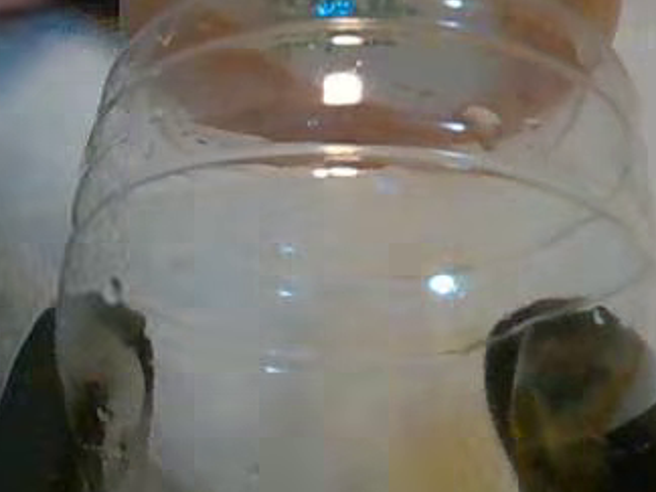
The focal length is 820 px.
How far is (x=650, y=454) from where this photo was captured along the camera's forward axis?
0.071 meters

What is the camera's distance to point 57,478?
0.211ft

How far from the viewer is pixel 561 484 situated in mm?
72

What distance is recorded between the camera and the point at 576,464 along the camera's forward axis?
72mm

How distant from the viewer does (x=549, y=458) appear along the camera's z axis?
0.071m

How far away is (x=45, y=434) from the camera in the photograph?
68 mm

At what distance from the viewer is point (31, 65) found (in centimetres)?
50.7

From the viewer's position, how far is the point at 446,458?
68mm

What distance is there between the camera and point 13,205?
439 millimetres
